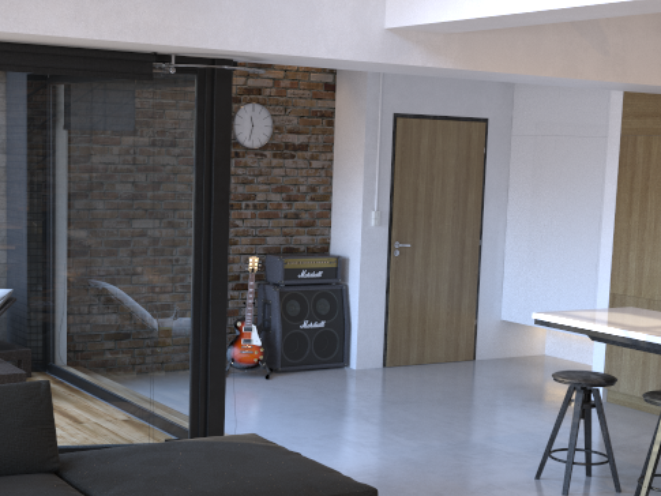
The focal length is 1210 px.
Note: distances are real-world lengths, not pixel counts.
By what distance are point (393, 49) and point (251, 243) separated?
400 centimetres

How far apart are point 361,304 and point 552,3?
17.0 feet

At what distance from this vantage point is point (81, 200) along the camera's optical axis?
6.15 m

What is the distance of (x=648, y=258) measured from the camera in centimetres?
867

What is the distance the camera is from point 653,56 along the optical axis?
7180mm

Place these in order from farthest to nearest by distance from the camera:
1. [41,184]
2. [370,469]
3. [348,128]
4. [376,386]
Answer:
[348,128] → [376,386] → [370,469] → [41,184]

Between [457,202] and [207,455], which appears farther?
[457,202]

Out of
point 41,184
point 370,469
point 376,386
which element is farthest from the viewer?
point 376,386

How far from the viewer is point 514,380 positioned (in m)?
9.81

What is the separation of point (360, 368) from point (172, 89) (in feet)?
14.4

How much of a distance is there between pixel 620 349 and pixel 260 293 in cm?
293

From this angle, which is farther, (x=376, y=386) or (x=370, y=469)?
(x=376, y=386)

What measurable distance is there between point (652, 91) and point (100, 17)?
401cm

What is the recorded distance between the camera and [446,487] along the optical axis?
6.57 m

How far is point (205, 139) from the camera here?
6.25 metres

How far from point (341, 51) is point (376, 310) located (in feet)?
14.3

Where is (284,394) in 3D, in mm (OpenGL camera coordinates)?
(-344, -1090, -8927)

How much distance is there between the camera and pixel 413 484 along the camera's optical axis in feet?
21.6

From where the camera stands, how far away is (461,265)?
34.6ft

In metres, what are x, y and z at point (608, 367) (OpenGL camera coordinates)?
(2.08, -0.89, -8.99)

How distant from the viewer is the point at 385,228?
10.1 meters

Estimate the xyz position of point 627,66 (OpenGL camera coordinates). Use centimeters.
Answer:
(172, 105, -708)

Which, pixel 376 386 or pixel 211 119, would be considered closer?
pixel 211 119
